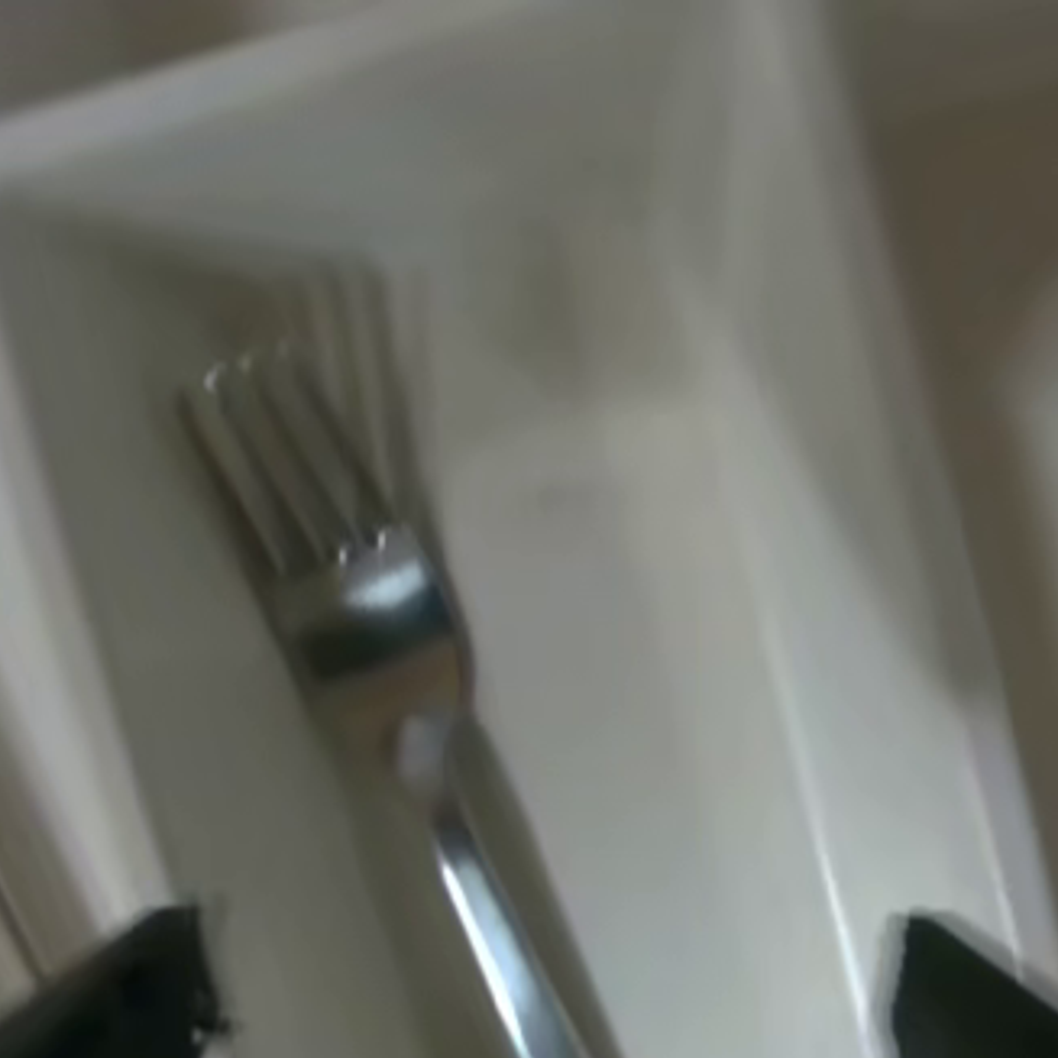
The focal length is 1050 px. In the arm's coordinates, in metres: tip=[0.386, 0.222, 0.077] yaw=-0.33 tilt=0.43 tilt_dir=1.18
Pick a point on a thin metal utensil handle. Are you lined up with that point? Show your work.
Thin metal utensil handle: pixel (506, 959)
Where the gripper would land: (527, 789)
Gap right in the picture ≈ -0.003 m
Gap up in the picture ≈ -0.028 m
Picture right, in the arm's axes = (cos(yaw), sin(yaw)) = (cos(-0.33), sin(-0.33)) = (0.946, -0.324)
Picture up, in the arm's axes = (-sin(yaw), cos(yaw)) = (0.324, 0.946)
Move = gap right × picture right + gap up × picture up = -0.003 × (0.946, -0.324) + (-0.028) × (0.324, 0.946) = (-0.012, -0.026) m
Goal = tip + move = (0.386, 0.222) + (-0.012, -0.026) = (0.374, 0.196) m
Distance to move = √((-0.012)² + (-0.026)²) = 0.029 m
Lined up (within 0.02 m)? 0.029 ≥ 0.02, so no
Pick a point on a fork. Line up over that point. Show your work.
Fork: pixel (357, 596)
Where the gripper would land: (527, 789)
Gap right in the picture ≈ -0.027 m
Gap up in the picture ≈ 0.032 m
Picture right, in the arm's axes = (cos(yaw), sin(yaw)) = (cos(-0.33), sin(-0.33)) = (0.946, -0.324)
Picture up, in the arm's axes = (-sin(yaw), cos(yaw)) = (0.324, 0.946)
Move = gap right × picture right + gap up × picture up = -0.027 × (0.946, -0.324) + 0.032 × (0.324, 0.946) = (-0.015, 0.039) m
Goal = tip + move = (0.386, 0.222) + (-0.015, 0.039) = (0.371, 0.261) m
Distance to move = √((-0.015)² + 0.039²) = 0.042 m
Already lined up (within 0.02 m)? 0.042 ≥ 0.02, so no
